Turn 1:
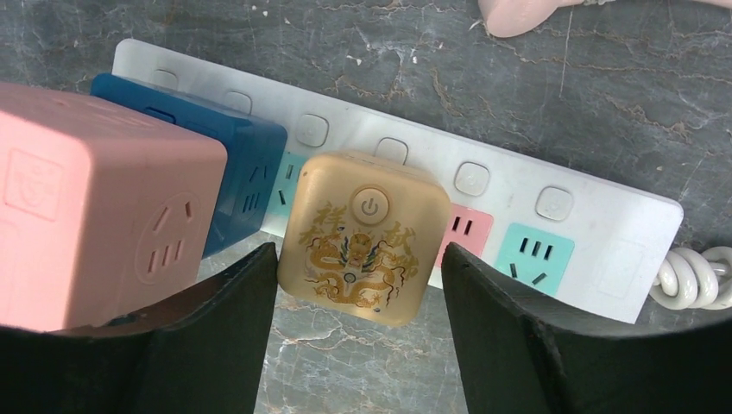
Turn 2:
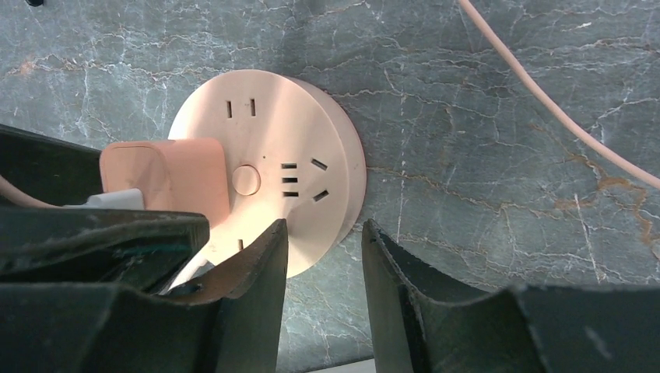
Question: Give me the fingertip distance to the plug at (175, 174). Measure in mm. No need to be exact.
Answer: approximately 64 millimetres

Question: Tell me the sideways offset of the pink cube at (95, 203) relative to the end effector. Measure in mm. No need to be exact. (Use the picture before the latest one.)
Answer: left by 57 millimetres

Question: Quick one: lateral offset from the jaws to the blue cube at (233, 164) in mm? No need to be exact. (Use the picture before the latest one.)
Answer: left by 48 millimetres

